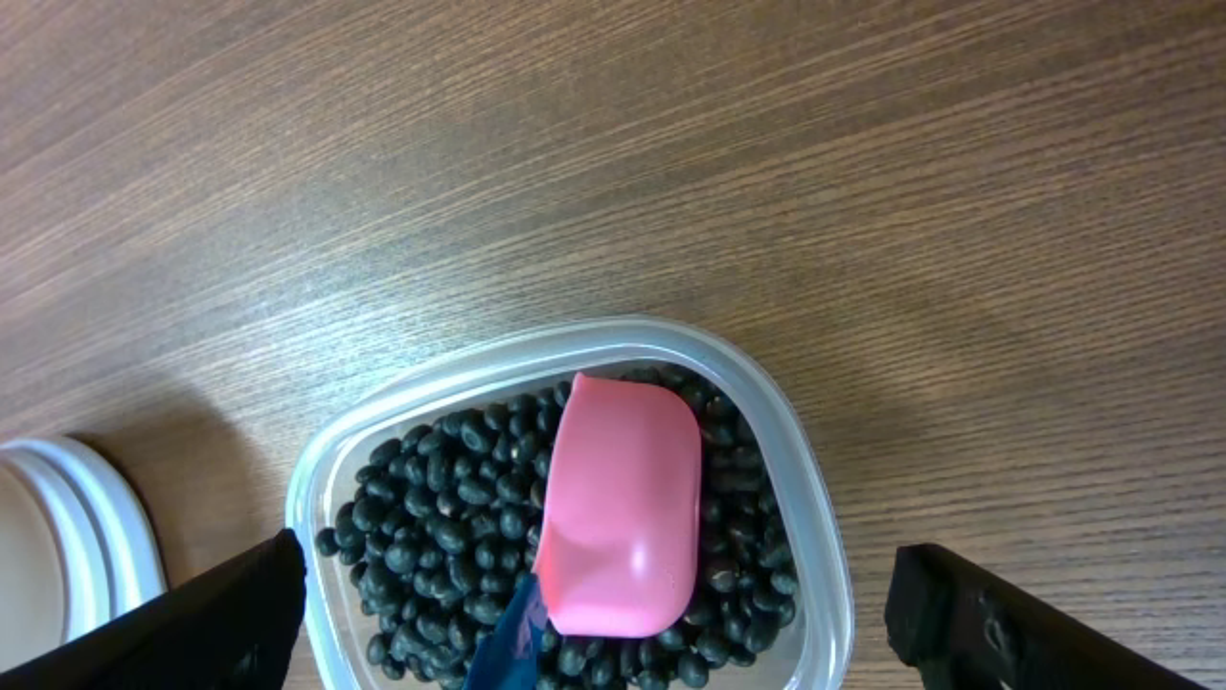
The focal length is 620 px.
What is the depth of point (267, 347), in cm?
29.4
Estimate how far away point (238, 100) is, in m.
0.294
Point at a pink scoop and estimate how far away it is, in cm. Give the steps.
Pixel: (619, 535)
Endpoints: (604, 636), (643, 386)
Size in the image = √((643 - 604)² + (636 - 386)²) = 253 px
Physical size ≈ 6.6 cm
Depth = focal length · physical size / size in the image = 620 · 6.6 / 253 = 16.2 cm
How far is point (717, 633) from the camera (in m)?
0.176
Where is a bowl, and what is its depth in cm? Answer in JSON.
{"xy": [495, 370], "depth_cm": 16.8}
